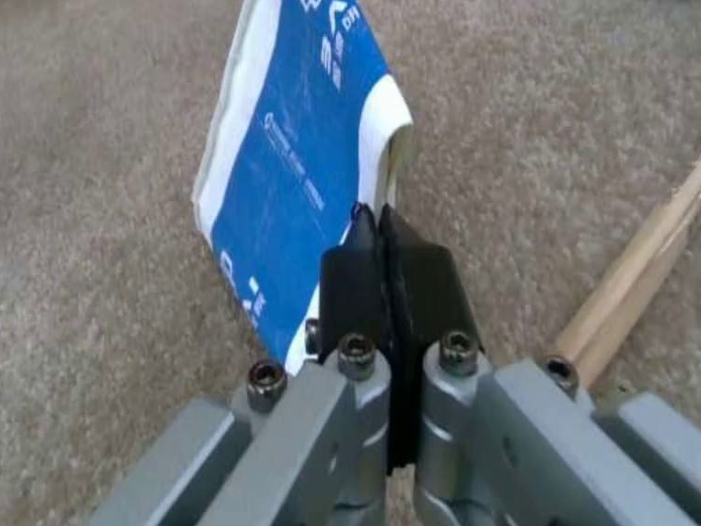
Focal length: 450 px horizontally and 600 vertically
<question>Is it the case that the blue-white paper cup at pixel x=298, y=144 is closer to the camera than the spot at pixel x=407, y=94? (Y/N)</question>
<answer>Y.</answer>
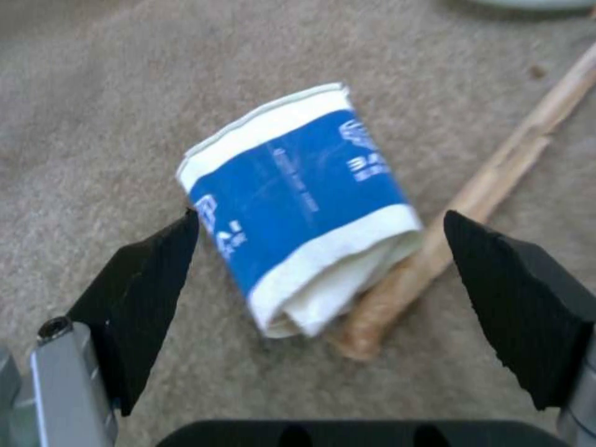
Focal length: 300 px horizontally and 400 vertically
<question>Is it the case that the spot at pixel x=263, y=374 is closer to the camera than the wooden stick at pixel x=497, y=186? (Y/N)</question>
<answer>Y.</answer>
